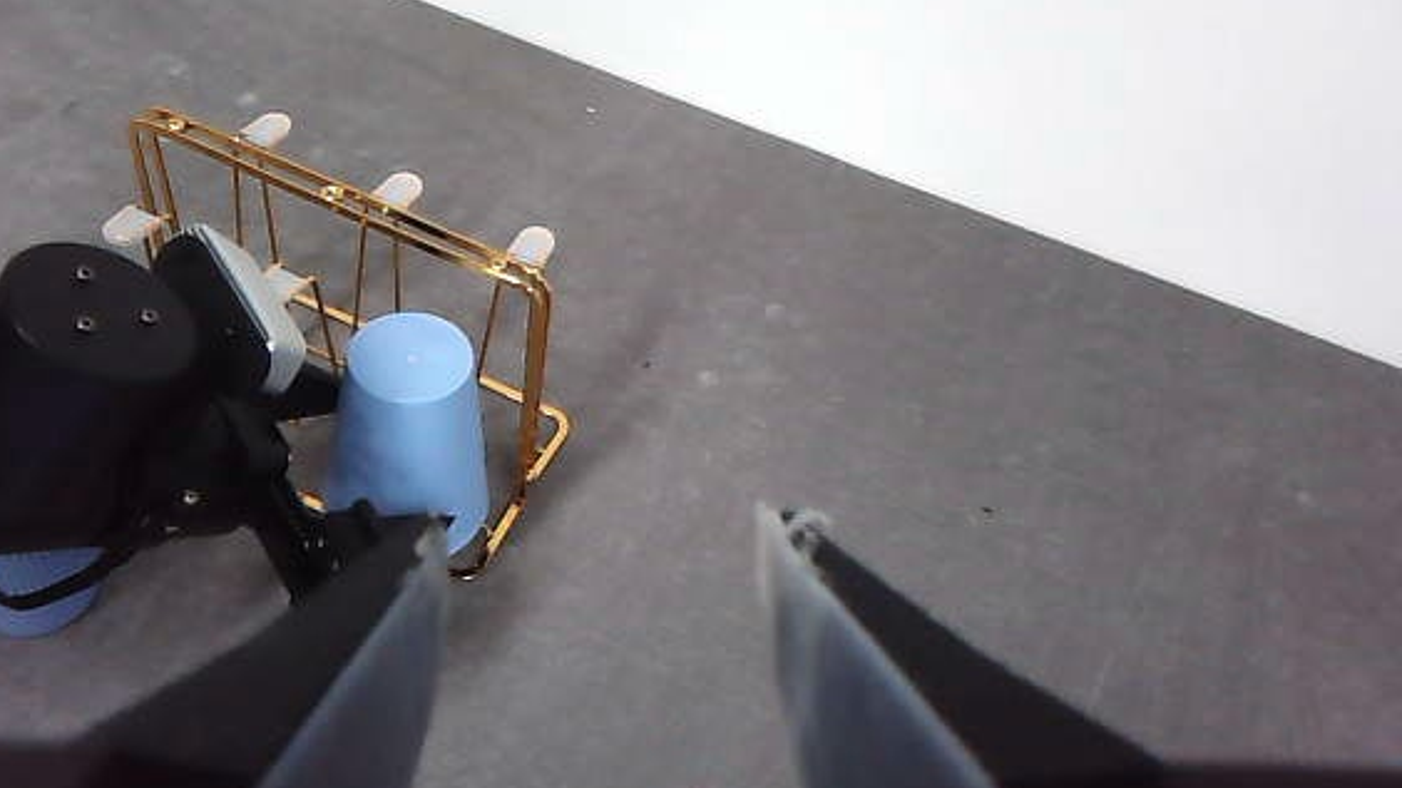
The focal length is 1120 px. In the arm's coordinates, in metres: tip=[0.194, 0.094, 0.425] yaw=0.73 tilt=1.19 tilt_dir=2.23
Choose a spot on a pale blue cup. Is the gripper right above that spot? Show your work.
Pale blue cup: at (411, 438)
Where the gripper would land: below the picture
Offset right in the picture ≈ -0.045 m
Offset up in the picture ≈ 0.243 m
Picture right, in the arm's axes = (cos(yaw), sin(yaw)) = (cos(0.73), sin(0.73)) = (0.745, 0.667)
Picture up, in the arm's axes = (-sin(yaw), cos(yaw)) = (-0.667, 0.745)
Move = offset right × picture right + offset up × picture up = -0.045 × (0.745, 0.667) + 0.243 × (-0.667, 0.745) = (-0.196, 0.151) m
Goal = tip + move = (0.194, 0.094) + (-0.196, 0.151) = (-0.002, 0.245) m
Distance to move = √((-0.196)² + 0.151²) = 0.247 m
Lined up (within 0.02 m)? 0.247 ≥ 0.02, so no
